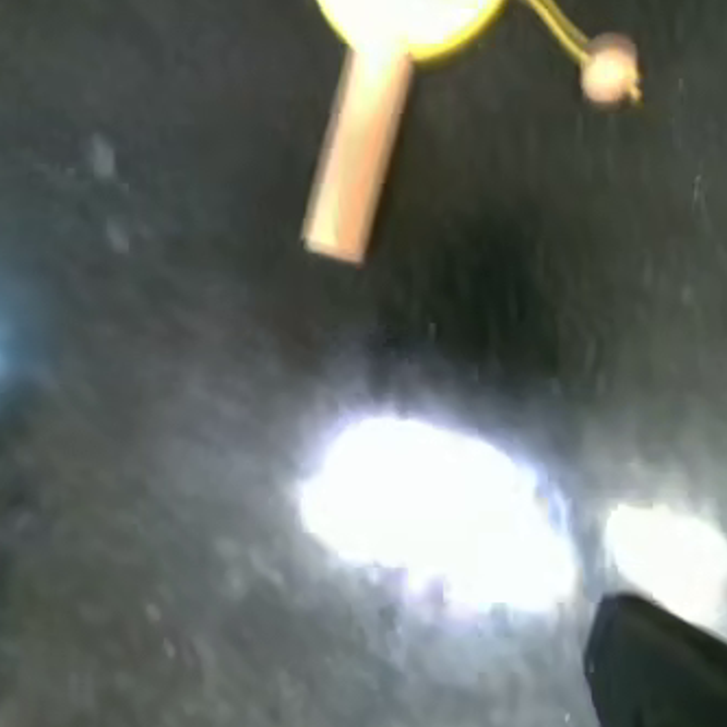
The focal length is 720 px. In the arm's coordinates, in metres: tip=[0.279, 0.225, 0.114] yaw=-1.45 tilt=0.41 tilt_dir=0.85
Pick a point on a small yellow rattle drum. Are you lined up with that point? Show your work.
Small yellow rattle drum: pixel (383, 42)
Going straight down, the gripper lands at: (375, 416)
Offset right in the picture ≈ -0.002 m
Offset up in the picture ≈ 0.095 m
Picture right, in the arm's axes = (cos(yaw), sin(yaw)) = (cos(-1.45), sin(-1.45)) = (0.121, -0.993)
Picture up, in the arm's axes = (-sin(yaw), cos(yaw)) = (0.993, 0.121)
Move = offset right * picture right + offset up * picture up = -0.002 * (0.121, -0.993) + 0.095 * (0.993, 0.121) = (0.094, 0.013) m
New position = tip + move = (0.279, 0.225) + (0.094, 0.013) = (0.373, 0.238) m
Distance to move = sqrt(0.094^2 + 0.013^2) = 0.095 m
Lined up (within 0.02 m)? 0.095 >= 0.02, so no
